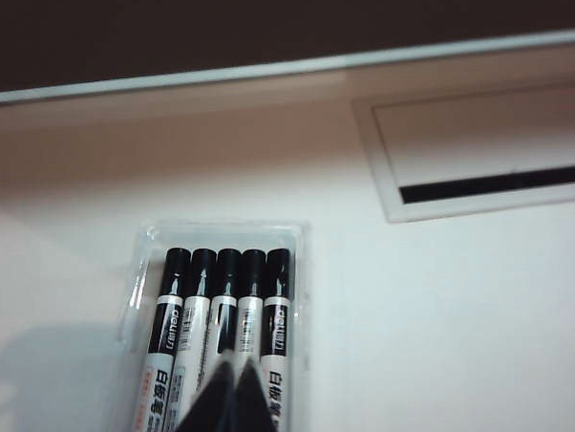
Side offset from my fingertips to the black marker near (274,362)? Measure in inches.

0.3 inches right to line up with the black marker near (274,362).

Along the approach vector, what's the offset from the TCP to the black marker near (274,362)? Measure in inches.

I'd say 3.7 inches.

